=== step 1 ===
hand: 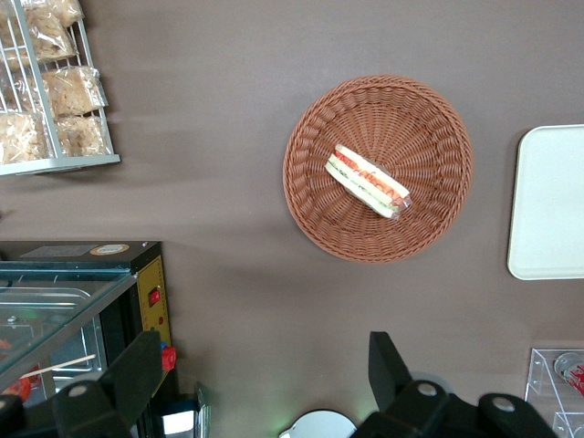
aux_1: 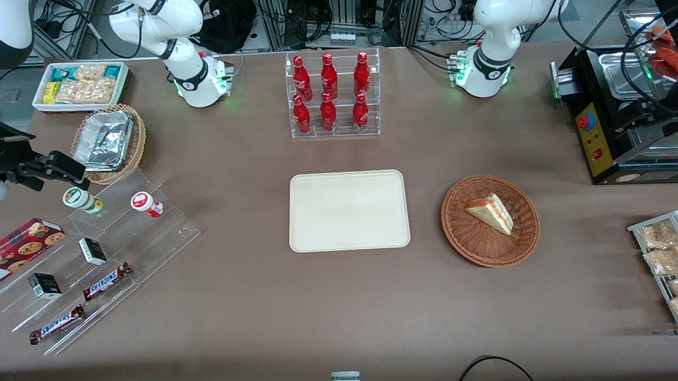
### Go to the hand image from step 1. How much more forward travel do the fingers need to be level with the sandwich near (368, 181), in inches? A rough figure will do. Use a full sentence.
The forward offset of the sandwich near (368, 181) from the gripper's fingertips along the tool axis is 15 in.

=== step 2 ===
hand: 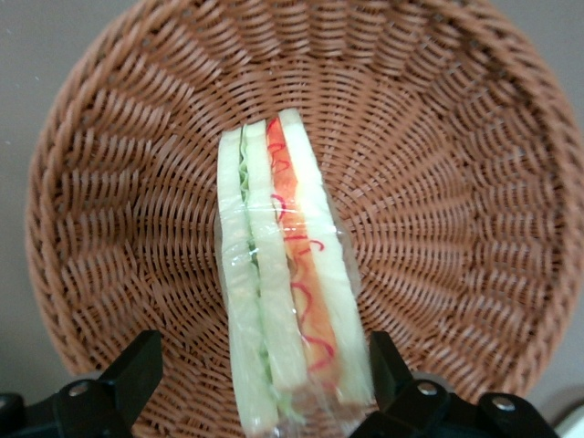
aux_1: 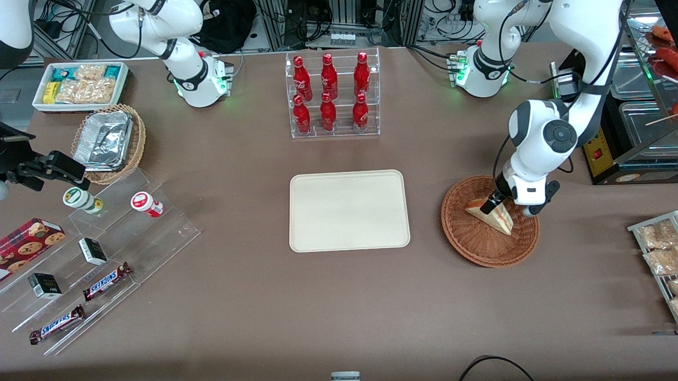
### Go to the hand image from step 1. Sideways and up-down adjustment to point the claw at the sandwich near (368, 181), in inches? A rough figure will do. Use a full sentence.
The planar move that aligns the end effector with the sandwich near (368, 181) is 5 in right and 2 in up.

